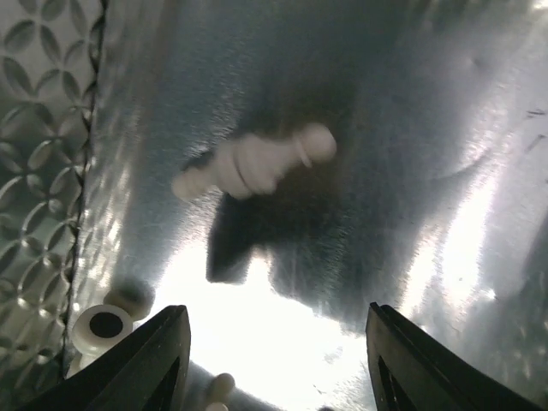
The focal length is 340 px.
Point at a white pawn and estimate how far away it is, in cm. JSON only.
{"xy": [248, 166], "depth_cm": 10.3}
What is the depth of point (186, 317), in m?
0.10
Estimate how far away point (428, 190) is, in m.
0.10
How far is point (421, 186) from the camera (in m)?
0.10
